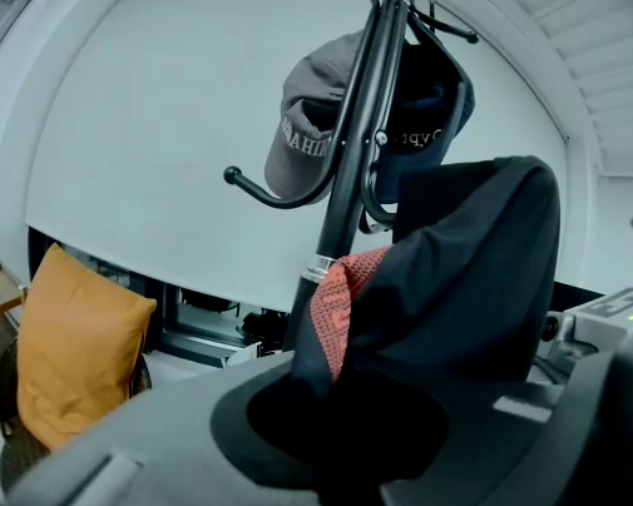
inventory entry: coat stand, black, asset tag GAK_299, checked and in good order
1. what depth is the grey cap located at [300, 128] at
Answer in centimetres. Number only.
18.4
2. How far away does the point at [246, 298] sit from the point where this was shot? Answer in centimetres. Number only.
54.4
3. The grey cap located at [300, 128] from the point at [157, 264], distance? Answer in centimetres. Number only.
59.2
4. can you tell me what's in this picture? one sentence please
a black coat stand with a couple of caps and some dark fabric hanging on it, with an orange-tan cushion on a seat off to the left and a pale wall or panel behind.
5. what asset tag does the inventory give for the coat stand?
the asset tag listed for the coat stand is GAK_299.
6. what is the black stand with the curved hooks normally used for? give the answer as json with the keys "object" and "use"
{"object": "coat stand", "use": "hanging up coats, hats and other clothing"}
